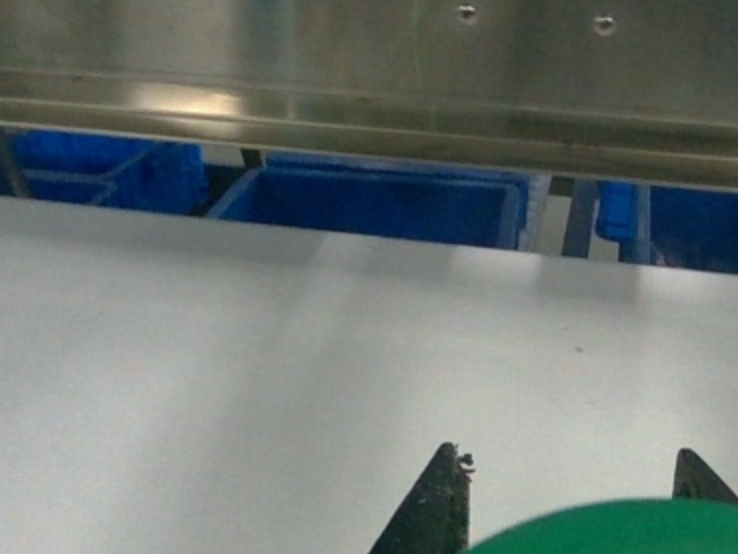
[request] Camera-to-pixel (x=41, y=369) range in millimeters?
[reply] 420mm.
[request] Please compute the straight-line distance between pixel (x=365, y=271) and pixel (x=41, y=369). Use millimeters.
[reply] 167mm.
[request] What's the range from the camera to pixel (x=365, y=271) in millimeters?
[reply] 446mm.
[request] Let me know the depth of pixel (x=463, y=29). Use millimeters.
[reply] 331mm.
